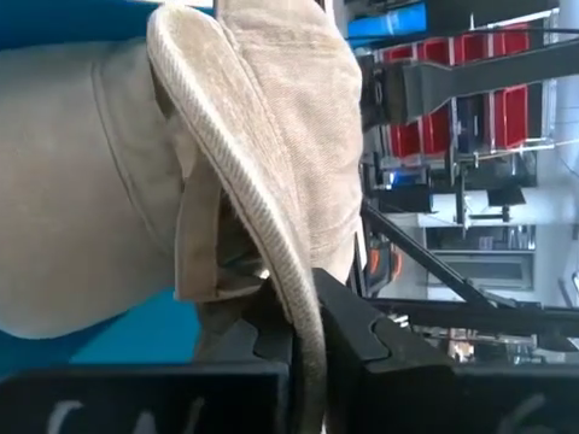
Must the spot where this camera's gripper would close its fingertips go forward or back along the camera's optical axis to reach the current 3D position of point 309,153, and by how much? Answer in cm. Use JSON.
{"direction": "forward", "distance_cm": 3.5}

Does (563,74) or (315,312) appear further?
(563,74)

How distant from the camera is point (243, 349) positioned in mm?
62

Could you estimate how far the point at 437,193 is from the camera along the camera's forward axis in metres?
4.047

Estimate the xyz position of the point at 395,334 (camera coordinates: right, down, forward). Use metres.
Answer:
(0.018, 0.020, 0.068)

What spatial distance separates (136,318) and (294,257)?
224mm

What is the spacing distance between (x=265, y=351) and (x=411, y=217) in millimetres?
4315

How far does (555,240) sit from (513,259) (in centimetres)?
46.0

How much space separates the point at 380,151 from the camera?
432.3cm

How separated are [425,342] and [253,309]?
0.032m

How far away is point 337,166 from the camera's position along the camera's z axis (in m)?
0.154

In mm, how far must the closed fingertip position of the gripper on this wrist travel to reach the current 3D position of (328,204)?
48

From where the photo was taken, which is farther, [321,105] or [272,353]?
[321,105]

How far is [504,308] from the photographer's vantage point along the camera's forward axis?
61.0cm

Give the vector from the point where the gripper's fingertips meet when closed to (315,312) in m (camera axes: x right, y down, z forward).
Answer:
(0.002, -0.001, -0.032)

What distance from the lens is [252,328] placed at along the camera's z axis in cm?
6.9

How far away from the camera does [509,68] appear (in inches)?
20.16

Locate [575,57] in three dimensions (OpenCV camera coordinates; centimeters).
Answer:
(34.3, -19.2, 48.9)

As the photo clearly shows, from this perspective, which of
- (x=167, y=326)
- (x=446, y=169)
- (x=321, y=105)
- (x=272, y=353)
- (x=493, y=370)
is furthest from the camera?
(x=446, y=169)

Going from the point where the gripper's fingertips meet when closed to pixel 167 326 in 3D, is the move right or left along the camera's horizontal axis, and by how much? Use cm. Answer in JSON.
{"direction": "left", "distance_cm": 9.7}

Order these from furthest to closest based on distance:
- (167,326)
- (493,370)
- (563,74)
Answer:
(563,74) > (167,326) > (493,370)

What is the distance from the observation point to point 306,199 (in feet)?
0.466

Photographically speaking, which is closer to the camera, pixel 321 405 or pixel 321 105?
pixel 321 405

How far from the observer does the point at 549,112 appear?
13.950ft

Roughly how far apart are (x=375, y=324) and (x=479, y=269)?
200.22 inches

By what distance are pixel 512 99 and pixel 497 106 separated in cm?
14.9

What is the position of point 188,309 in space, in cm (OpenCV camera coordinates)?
(-8.2, 7.5, 31.2)
